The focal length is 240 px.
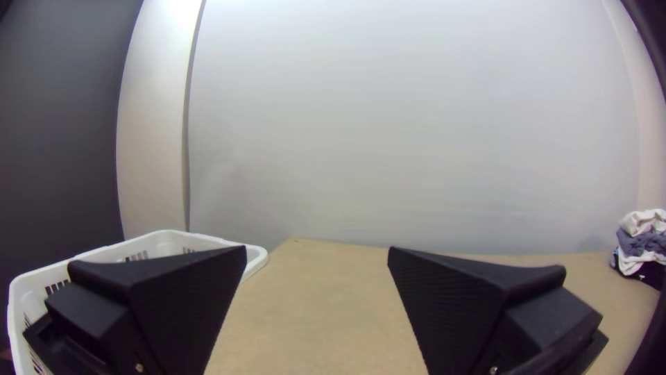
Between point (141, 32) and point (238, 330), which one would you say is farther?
point (141, 32)

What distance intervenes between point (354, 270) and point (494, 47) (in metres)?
0.63

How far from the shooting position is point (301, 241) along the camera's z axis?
18.87 inches

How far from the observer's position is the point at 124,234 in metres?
0.88

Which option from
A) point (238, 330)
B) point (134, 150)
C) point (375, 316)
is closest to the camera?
point (238, 330)

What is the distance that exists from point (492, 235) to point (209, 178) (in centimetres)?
80.3

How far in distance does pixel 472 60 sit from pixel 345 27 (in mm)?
323

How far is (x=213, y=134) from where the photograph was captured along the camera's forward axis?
62.9 centimetres

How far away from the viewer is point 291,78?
1.788 ft

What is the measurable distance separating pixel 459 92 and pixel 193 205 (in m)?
0.81

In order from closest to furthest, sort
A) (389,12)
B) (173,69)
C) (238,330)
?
(238,330) < (389,12) < (173,69)

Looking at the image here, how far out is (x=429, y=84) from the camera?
470 mm

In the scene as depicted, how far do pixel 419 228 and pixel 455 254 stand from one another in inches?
5.09

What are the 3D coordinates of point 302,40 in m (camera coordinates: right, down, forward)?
(-0.034, -0.382, 0.517)

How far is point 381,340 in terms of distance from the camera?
0.21 meters

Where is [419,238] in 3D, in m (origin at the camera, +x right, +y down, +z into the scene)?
(0.253, 0.114, 0.542)

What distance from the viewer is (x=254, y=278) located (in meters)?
0.33

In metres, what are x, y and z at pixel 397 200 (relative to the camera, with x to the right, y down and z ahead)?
(0.192, 0.019, 0.540)

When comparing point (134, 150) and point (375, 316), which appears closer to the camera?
point (375, 316)

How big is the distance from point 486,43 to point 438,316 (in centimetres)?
65.8

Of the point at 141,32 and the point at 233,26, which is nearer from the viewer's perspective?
the point at 233,26

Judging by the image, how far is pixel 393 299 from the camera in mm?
286

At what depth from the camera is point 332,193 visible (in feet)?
1.89
